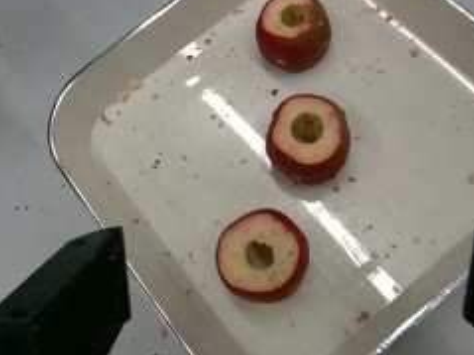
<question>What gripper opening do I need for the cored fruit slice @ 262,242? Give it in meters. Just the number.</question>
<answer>0.029</answer>
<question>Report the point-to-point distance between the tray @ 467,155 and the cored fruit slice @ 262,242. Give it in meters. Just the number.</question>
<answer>0.082</answer>
